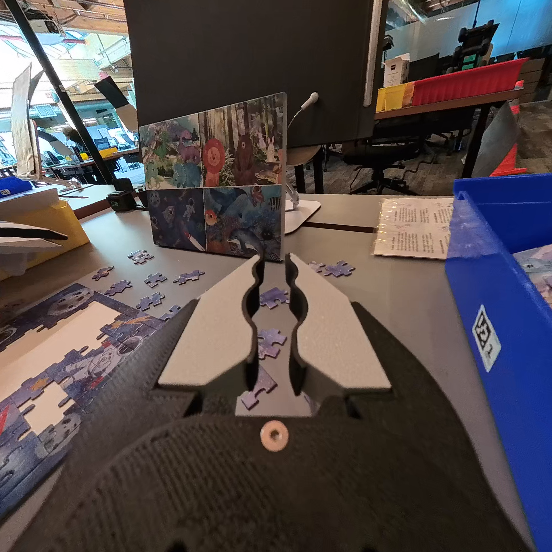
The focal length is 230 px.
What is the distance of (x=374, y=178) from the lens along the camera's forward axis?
2040 mm

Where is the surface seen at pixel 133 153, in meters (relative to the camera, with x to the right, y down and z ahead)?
(-1.721, -1.475, 2.798)

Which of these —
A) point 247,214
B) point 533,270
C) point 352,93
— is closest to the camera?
point 533,270

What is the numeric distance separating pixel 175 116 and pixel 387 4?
1.138 ft

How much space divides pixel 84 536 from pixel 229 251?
1.222 ft

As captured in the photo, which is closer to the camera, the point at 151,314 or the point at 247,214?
the point at 151,314

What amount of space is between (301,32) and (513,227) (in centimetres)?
33.8

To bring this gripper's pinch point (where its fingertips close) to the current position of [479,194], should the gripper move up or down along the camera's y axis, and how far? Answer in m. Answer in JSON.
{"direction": "up", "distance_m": 0.067}

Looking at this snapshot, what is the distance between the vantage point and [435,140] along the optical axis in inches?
138.59

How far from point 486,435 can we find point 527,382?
6.1 cm

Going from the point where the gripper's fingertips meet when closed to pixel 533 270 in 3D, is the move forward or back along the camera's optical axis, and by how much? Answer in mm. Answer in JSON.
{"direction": "forward", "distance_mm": 61}

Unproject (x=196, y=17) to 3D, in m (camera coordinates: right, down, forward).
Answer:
(-0.121, -0.396, 0.355)

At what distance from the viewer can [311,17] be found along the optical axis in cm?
28.3

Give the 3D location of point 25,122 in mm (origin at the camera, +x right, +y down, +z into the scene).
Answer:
(-1063, -653, 983)

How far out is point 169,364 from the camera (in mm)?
69

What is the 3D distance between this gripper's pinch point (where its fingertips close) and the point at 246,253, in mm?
236

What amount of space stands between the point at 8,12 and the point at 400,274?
7.590 meters

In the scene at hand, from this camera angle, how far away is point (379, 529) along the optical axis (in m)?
0.038

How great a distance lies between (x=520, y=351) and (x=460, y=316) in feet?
0.375

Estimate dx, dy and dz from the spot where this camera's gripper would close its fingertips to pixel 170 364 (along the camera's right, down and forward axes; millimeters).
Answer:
(-32, 41, -84)

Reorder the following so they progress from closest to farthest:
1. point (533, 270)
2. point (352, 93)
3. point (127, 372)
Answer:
point (127, 372)
point (533, 270)
point (352, 93)

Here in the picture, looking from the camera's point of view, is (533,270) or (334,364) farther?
(533,270)

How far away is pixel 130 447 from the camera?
5.1 cm

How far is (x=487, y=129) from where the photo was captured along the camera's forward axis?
1522 mm

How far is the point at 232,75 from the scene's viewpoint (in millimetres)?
349

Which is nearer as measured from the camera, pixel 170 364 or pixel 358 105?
pixel 170 364

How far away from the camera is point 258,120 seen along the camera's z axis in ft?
1.043
